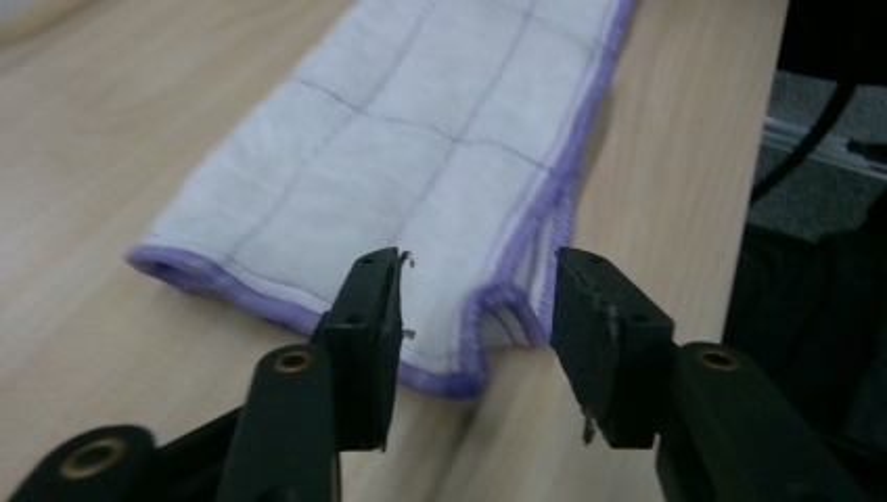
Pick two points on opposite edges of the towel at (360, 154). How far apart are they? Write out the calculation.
Real size ≈ 13.9 cm
Endpoints: (239, 123), (572, 208)
Size in pixels = √((572 - 239)² + (208 - 123)²) = 344 px
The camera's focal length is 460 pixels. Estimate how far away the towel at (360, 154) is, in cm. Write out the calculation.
Distance = focal length × real size / size in pixels = 460 × 13.9 / 344 = 18.6 cm
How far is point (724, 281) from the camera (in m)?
0.158
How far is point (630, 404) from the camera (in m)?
0.071
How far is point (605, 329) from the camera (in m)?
0.074
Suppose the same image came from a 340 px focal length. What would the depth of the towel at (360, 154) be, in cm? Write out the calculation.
Distance = focal length × real size / size in pixels = 340 × 13.9 / 344 = 13.7 cm
